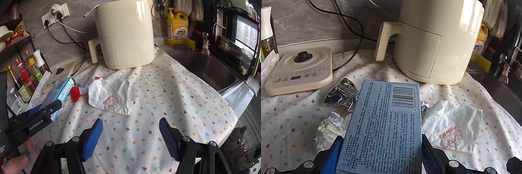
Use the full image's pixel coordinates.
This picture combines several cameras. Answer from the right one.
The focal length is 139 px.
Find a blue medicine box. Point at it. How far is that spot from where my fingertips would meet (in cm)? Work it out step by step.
Where the fingertips would meet: pixel (379, 138), depth ~ 13.1 cm
Blue medicine box: pixel (382, 129), depth ~ 11.1 cm
Forward = object depth - fingertip depth = 11.1 - 13.1 = -2.0 cm
Right of the fingertips ~ 0.2 cm
Down from the fingertips ~ -1.3 cm
Total distance = sqrt(forward**2 + right**2 + down**2) = sqrt((-2.0)**2 + 0.2**2 + (-1.3)**2) = 2.4 cm
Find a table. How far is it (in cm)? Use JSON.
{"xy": [267, 138], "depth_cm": 17.1}
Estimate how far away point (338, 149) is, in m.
0.098
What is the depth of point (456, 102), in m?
0.300
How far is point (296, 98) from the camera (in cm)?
24.5
